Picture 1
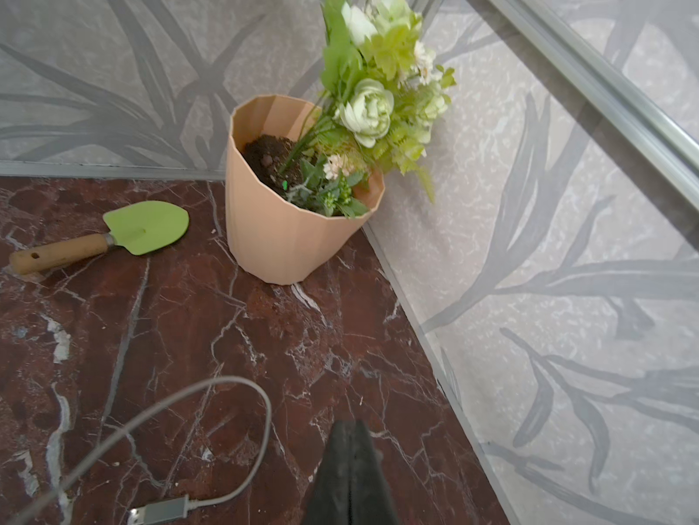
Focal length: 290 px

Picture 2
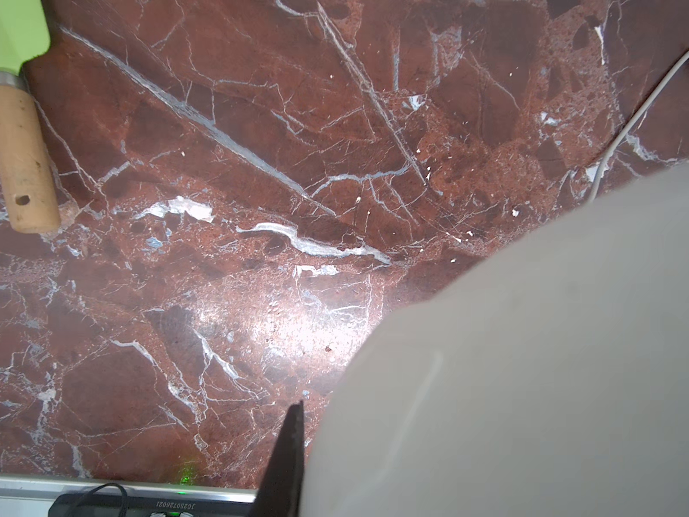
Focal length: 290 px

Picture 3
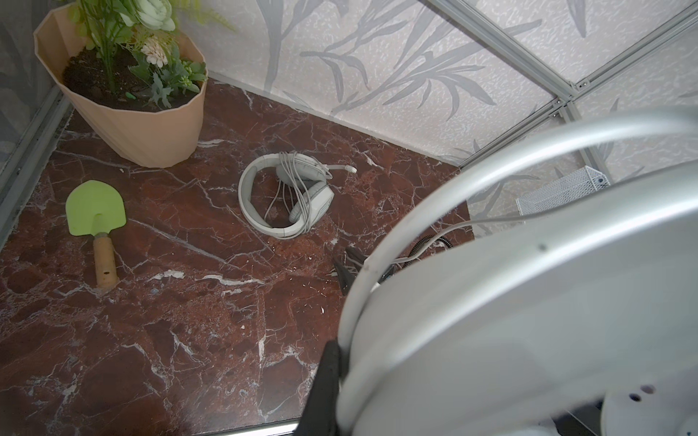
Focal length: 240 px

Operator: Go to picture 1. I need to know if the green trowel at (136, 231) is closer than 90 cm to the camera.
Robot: Yes.
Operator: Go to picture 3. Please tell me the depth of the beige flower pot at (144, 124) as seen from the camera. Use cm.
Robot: Roughly 36.4 cm.
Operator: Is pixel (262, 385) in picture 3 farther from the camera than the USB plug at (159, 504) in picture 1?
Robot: Yes.
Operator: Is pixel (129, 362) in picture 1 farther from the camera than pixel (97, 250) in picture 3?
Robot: No.
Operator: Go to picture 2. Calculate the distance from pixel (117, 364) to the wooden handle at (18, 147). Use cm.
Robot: Roughly 15.6 cm.
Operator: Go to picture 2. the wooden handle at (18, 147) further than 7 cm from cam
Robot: Yes.
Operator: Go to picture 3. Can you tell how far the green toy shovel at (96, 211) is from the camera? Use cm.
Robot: Roughly 42.8 cm.
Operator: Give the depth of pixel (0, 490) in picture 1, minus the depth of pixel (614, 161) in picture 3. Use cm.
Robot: -40.4 cm.
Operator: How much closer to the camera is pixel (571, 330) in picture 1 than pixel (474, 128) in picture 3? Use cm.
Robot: 49.0 cm.
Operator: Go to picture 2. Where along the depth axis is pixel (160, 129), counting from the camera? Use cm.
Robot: Roughly 19.1 cm.
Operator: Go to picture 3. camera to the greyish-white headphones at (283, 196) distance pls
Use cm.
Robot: Roughly 60.4 cm.
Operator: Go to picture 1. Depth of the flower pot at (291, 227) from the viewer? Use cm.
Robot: Roughly 32.3 cm.
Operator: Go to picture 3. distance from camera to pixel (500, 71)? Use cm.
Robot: Roughly 68.2 cm.
